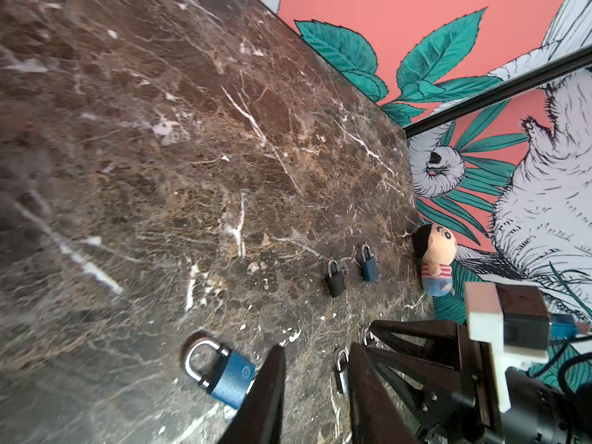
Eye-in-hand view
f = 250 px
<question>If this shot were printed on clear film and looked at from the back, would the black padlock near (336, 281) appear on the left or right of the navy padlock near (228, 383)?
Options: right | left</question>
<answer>left</answer>
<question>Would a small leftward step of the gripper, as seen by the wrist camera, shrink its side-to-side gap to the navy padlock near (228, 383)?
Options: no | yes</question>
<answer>yes</answer>
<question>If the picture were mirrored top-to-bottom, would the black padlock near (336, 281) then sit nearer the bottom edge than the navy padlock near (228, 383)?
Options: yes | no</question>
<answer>yes</answer>
